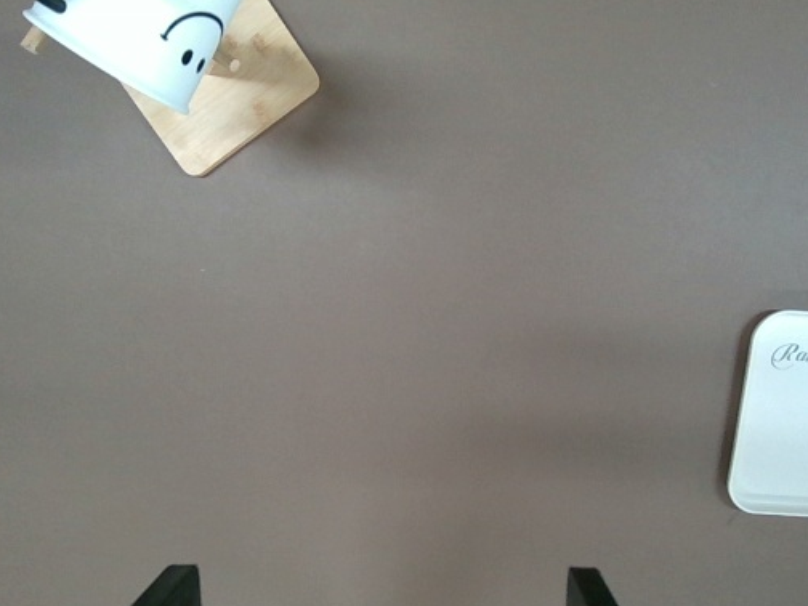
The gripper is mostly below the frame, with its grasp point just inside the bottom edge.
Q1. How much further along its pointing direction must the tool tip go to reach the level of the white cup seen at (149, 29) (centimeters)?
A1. ~18.5 cm

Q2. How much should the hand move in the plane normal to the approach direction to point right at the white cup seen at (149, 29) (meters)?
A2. left by 0.136 m, then up by 0.227 m

